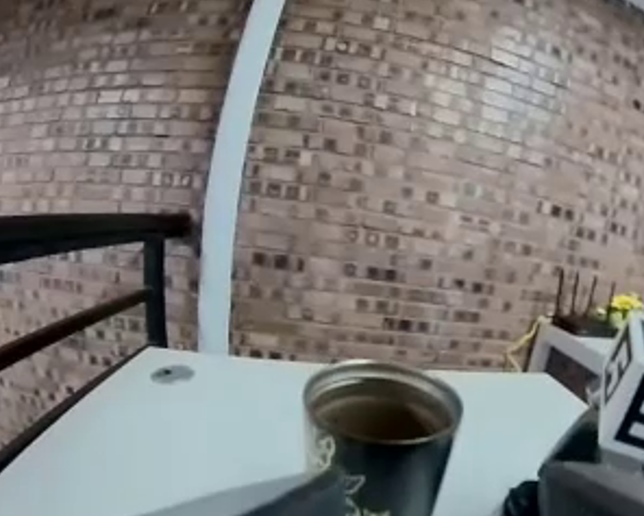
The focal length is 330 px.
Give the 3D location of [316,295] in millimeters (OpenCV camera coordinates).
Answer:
(-22, 131, 1190)

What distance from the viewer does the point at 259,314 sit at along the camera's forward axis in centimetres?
121.8

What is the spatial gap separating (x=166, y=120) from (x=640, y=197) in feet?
6.408

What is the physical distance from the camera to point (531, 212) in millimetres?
1083

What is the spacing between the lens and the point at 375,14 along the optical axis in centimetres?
107.5

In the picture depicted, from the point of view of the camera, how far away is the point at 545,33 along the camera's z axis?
1004mm

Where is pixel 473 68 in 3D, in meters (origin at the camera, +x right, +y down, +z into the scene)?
(0.504, -0.718, 1.056)

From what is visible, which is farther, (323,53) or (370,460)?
(323,53)

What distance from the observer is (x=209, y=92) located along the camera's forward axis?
117.3 cm

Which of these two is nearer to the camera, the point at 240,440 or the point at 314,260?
the point at 240,440

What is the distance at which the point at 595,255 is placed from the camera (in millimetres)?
1066

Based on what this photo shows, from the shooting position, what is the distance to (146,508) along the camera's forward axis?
24.8 cm

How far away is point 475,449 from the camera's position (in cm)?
33.6

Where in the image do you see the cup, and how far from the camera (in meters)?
(379,486), 0.121 meters

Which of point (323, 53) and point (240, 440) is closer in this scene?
point (240, 440)

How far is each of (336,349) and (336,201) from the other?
536mm

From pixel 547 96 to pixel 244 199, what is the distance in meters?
1.192

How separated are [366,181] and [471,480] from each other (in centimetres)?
99.5
